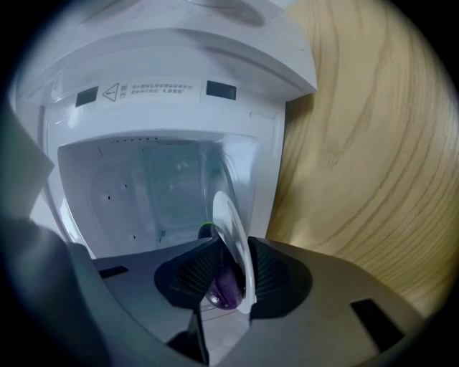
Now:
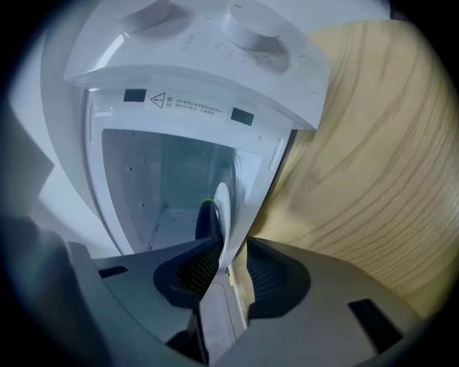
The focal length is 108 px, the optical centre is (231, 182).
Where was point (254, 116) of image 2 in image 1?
[237, 88]
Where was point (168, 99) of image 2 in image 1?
[122, 88]
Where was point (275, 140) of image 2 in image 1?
[270, 115]
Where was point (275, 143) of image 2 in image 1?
[271, 119]
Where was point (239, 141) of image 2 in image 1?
[225, 123]
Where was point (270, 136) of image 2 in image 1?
[262, 111]
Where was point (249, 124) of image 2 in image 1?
[233, 98]
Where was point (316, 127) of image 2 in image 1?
[315, 86]
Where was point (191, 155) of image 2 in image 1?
[178, 171]
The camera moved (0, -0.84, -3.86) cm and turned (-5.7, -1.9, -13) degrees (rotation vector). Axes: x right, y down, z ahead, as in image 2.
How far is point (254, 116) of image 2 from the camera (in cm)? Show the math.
In image 1: (237, 88)
Lens distortion: too large to triangulate
Depth ≈ 9.9 cm
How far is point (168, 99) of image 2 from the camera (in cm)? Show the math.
In image 1: (122, 88)
Lens distortion: too large to triangulate
Depth ≈ 7.2 cm
